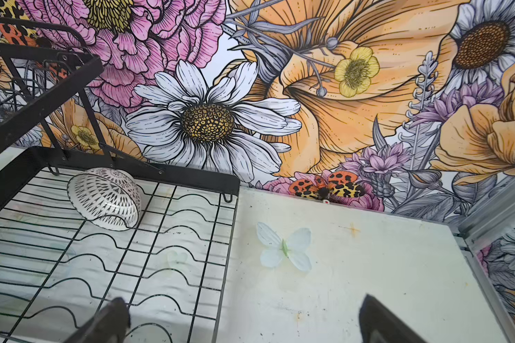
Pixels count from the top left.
The white patterned bowl measures 0.122m across.
The direct distance between the white patterned bowl near (x=102, y=191) and the dish rack near (x=21, y=270) works out to 0.147m.
In this image, the depth of the dish rack near (x=21, y=270) is roughly 0.341m.
